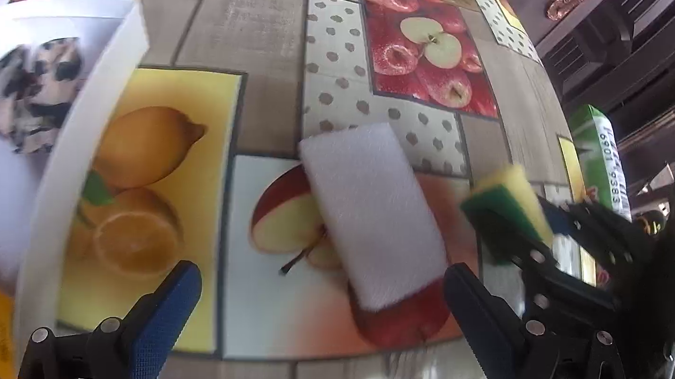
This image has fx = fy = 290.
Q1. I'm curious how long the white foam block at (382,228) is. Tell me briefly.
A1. It's 0.089m long.

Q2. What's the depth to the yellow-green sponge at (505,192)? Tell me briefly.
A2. It's 0.139m away.

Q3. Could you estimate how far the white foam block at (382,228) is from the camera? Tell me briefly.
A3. About 0.134m from the camera.

